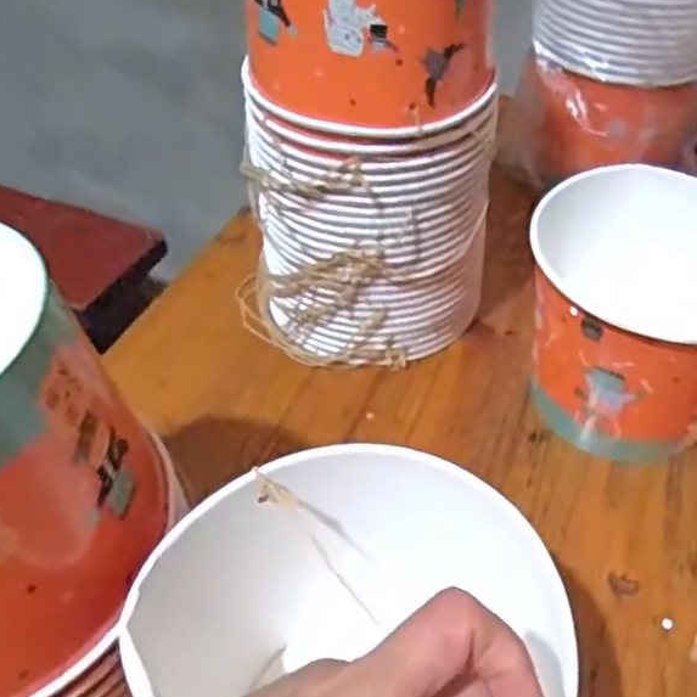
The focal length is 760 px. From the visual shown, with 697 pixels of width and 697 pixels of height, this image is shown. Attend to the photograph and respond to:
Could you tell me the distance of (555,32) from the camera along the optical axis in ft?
1.974

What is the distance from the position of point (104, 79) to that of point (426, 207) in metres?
0.899

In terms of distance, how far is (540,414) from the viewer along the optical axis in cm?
52.0

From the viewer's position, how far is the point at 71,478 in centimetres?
28.8

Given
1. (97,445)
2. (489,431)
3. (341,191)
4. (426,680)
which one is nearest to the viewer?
(426,680)

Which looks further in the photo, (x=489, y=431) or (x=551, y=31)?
(x=551, y=31)

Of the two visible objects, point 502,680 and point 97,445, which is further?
point 97,445

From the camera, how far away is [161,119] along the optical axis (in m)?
1.213

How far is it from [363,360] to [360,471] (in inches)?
9.08

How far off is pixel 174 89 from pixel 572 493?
0.936 m

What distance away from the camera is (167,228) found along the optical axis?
1300 mm

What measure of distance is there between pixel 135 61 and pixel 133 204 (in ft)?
0.762

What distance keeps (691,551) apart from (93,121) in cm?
111.2

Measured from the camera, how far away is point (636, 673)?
1.307 ft

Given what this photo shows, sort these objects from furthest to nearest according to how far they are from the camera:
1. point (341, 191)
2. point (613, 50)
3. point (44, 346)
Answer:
1. point (613, 50)
2. point (341, 191)
3. point (44, 346)

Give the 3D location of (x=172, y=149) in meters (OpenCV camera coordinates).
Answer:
(-0.275, -0.316, 1.231)

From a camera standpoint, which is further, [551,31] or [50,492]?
[551,31]

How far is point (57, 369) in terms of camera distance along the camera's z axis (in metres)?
0.275

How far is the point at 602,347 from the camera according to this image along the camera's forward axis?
0.425m

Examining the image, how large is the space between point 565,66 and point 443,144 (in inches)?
8.94

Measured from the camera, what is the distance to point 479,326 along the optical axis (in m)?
0.590

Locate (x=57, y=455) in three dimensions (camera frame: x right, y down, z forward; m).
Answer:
(-0.100, 0.037, 0.279)

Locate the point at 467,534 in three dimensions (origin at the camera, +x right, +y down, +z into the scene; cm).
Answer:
(5.0, 7.7, 31.4)
